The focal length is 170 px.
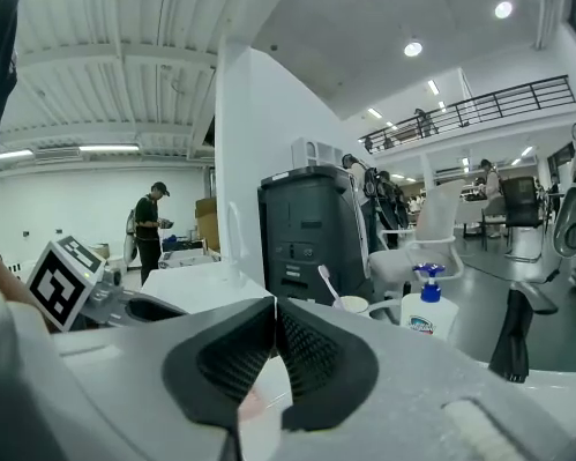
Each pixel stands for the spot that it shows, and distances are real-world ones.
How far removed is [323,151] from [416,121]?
4.45 meters

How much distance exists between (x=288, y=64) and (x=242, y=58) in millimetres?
4278

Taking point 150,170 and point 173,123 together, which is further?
point 150,170

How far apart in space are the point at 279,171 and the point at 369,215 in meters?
1.26

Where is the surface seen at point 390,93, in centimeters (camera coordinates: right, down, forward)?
(329.4, -417.5, 408.8)

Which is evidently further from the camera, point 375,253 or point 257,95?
point 257,95

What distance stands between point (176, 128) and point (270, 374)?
3477mm

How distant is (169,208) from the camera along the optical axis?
3453 millimetres

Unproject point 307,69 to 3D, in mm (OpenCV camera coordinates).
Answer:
(665, -4750, 3988)

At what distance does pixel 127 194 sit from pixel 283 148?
11.637 feet

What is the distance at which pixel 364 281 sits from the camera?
1.13 metres

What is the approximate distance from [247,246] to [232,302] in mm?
589

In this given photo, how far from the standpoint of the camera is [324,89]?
16.170ft

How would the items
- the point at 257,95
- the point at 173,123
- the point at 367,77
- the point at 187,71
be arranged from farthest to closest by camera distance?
the point at 367,77
the point at 173,123
the point at 257,95
the point at 187,71

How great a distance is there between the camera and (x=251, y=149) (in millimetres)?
1105

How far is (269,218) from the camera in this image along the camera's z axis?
1.14 metres

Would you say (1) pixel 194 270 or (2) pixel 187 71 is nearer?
(1) pixel 194 270

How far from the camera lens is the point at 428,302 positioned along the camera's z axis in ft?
0.69

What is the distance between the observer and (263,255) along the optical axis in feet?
3.92

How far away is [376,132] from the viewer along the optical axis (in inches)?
208.43

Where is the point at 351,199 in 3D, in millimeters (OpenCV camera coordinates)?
(389, -186, 1029)

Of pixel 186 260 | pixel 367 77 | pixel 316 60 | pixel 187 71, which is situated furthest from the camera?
pixel 367 77

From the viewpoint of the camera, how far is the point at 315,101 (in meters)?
2.69
